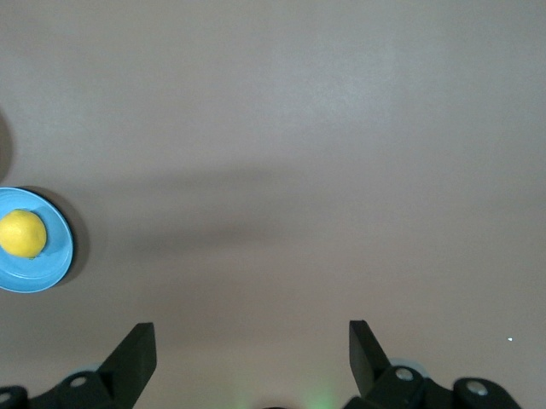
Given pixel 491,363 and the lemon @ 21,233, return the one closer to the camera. That's the lemon @ 21,233.
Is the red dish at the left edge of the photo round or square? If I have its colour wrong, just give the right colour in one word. Blue
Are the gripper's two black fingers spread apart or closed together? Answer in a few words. Spread wide apart
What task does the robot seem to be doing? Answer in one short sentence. It seems to be picking up or placing a piece of fruit on a dish, though the gripper isn't holding anything right now.
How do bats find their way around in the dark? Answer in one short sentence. Many bats make high-pitched calls and listen for the echoes.
